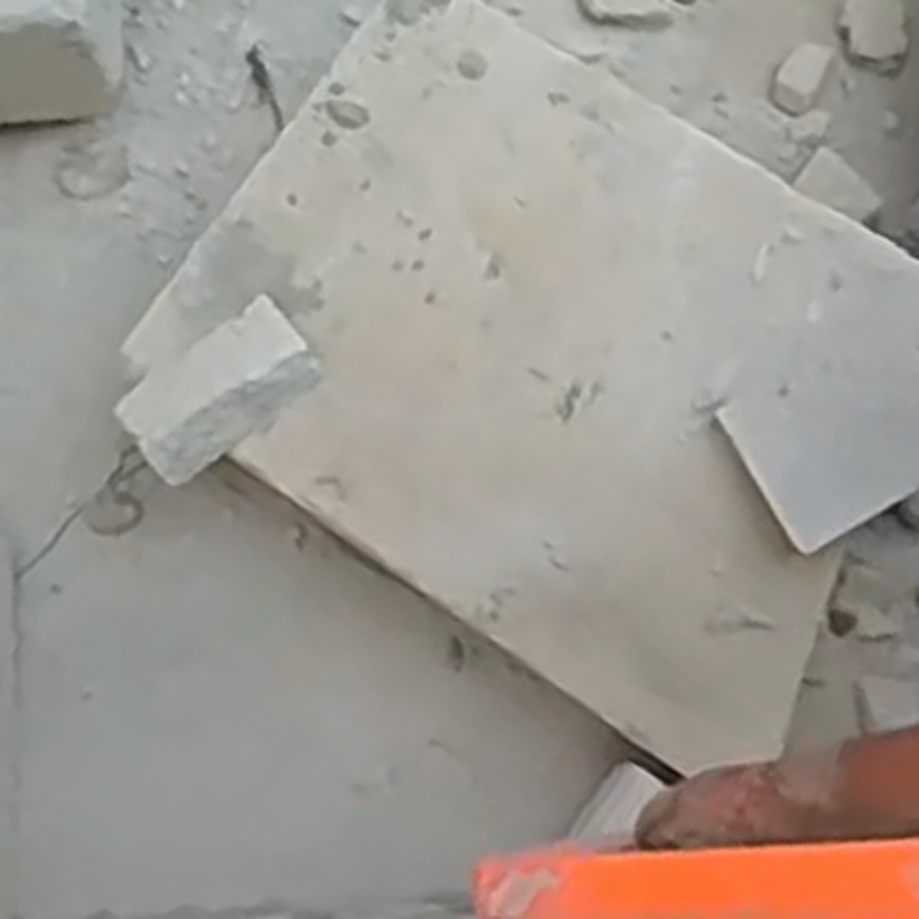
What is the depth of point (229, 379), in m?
0.540
